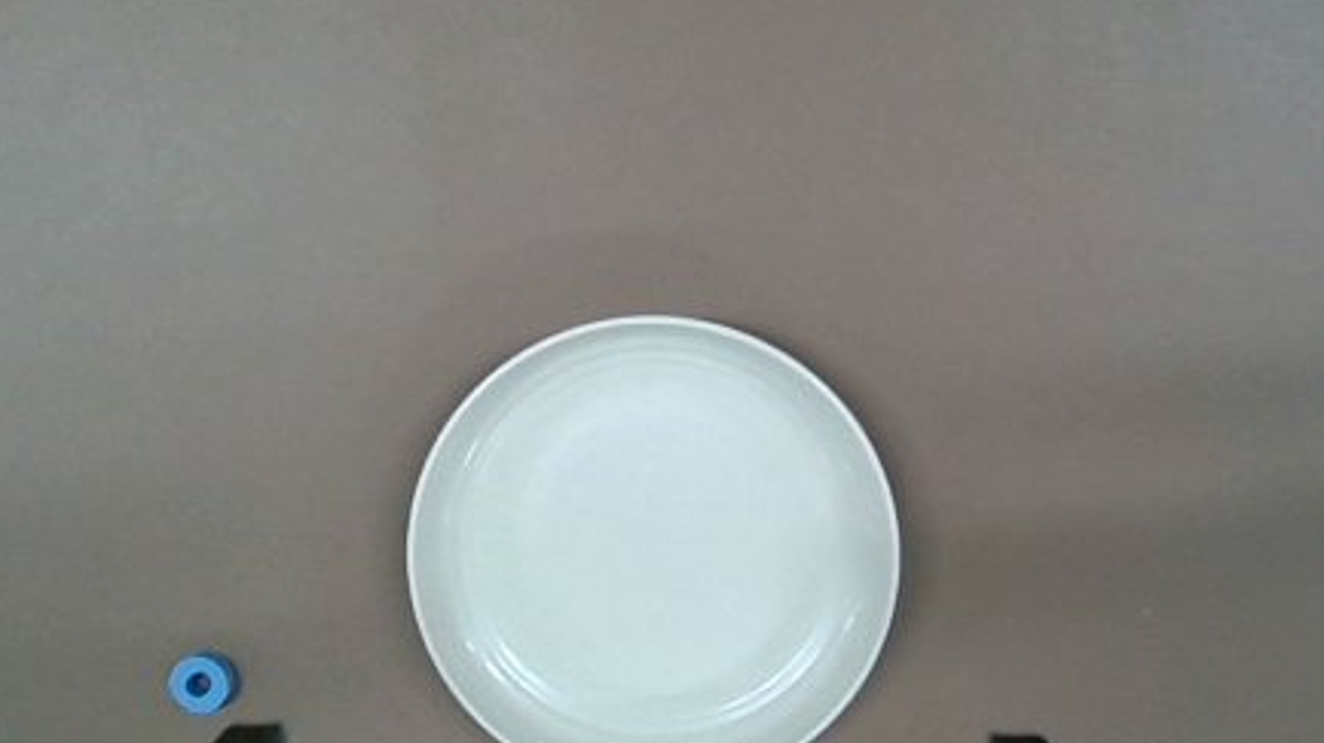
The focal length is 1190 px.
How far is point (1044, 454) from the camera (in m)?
0.50
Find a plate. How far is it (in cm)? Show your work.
Position in the image: (652, 545)
Endpoints: (408, 554), (897, 554)
Size in the image = 897 - 408 = 489 px
True size ~ 19.9 cm
Distance = focal length * true size / size in the image = 1190 * 19.9 / 489 = 48.4 cm
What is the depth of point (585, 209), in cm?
48.6
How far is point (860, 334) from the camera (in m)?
0.49
